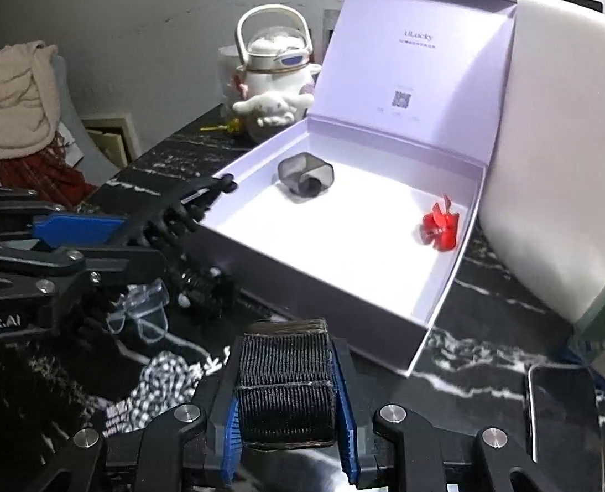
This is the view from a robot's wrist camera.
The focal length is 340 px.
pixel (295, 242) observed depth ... 31.6 cm
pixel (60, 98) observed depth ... 73.7 cm
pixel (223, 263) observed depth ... 26.6 cm
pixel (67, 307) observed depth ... 10.0 cm
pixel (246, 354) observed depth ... 10.0 cm
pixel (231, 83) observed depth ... 45.6 cm
